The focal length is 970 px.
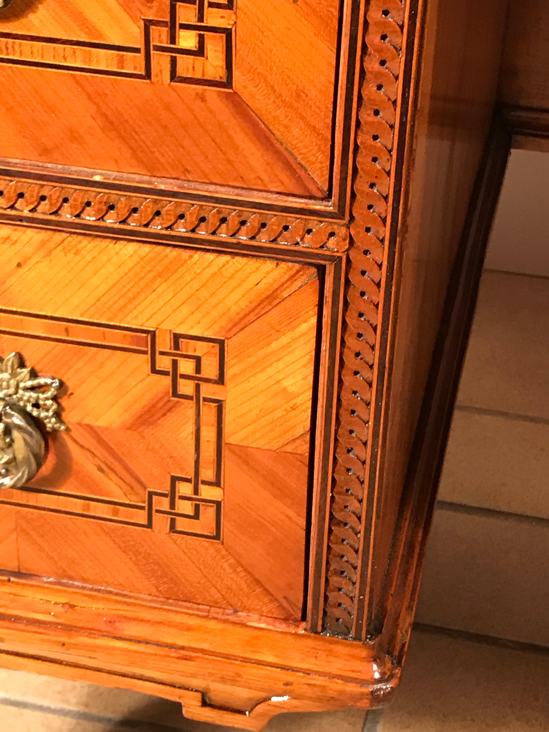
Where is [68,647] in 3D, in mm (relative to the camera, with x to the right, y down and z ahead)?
(-132, 181, 623)

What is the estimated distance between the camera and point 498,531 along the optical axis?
0.96m

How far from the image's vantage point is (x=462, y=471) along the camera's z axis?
3.42 feet

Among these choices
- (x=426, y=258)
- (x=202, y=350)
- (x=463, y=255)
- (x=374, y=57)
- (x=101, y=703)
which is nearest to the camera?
(x=374, y=57)

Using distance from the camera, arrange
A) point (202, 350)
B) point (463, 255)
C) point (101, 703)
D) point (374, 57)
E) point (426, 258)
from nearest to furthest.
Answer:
point (374, 57) → point (202, 350) → point (426, 258) → point (101, 703) → point (463, 255)

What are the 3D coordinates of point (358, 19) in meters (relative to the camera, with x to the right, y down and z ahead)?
(0.04, -0.16, 0.44)

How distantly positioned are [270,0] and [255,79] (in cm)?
4

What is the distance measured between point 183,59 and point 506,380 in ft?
2.65

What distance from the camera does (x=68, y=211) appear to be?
0.52 m

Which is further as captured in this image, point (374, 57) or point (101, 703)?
point (101, 703)

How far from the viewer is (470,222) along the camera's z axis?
1.12 m

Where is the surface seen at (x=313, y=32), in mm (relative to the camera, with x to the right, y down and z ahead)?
(18, -154, 449)

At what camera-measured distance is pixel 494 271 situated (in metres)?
1.39

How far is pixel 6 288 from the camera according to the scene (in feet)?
1.80

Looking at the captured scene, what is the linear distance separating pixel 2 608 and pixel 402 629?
10.3 inches

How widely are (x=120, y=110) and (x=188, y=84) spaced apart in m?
0.04

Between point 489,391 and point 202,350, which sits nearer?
point 202,350

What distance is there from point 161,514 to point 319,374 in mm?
142

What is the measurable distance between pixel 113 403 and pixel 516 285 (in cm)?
92

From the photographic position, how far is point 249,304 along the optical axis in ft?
1.72

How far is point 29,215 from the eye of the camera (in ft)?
1.71

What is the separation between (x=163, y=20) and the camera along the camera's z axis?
462mm
